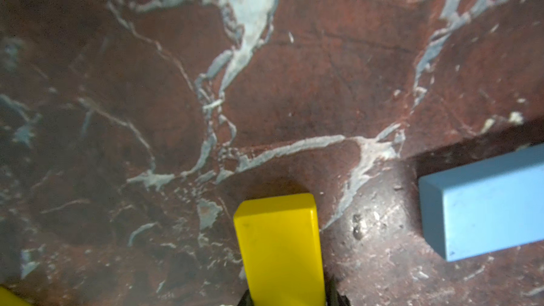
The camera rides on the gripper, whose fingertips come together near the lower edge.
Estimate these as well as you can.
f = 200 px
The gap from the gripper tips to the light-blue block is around 8.7 cm.
